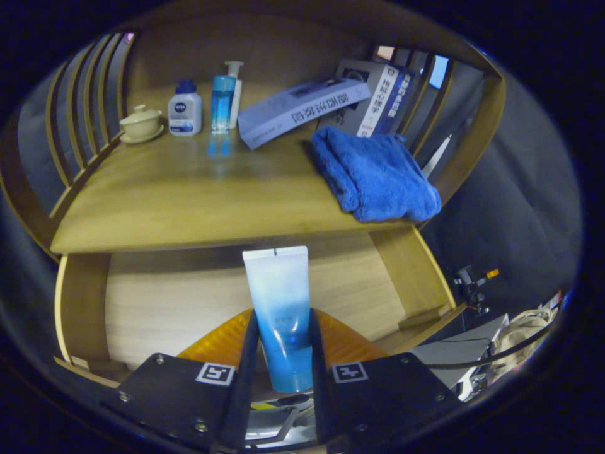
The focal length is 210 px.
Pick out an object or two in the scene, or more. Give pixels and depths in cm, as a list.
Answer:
- open drawer (174, 302): 22.5 cm
- tube (281, 309): 12.2 cm
- counter (180, 202): 20.3 cm

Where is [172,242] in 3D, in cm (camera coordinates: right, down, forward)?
(-12.3, 1.6, 16.8)

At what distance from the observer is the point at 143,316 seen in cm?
19.5

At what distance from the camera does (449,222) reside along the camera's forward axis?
92.4cm

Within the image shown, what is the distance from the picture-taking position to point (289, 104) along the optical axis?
29.0 cm

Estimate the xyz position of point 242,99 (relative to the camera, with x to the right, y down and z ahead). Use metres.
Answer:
(-0.123, -0.323, 0.355)

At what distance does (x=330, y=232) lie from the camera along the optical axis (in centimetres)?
23.9

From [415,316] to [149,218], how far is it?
40.3cm

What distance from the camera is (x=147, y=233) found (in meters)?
0.163

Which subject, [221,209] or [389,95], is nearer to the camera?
[221,209]

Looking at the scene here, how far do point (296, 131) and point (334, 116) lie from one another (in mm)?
98

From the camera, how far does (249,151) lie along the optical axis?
316 mm

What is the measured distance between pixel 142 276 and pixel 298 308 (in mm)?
260

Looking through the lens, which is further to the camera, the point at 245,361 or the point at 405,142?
the point at 405,142

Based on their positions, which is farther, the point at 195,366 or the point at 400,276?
the point at 400,276

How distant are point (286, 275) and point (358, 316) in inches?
8.66

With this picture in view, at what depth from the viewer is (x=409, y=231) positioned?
30.3 centimetres

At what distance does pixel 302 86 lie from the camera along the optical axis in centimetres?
33.0
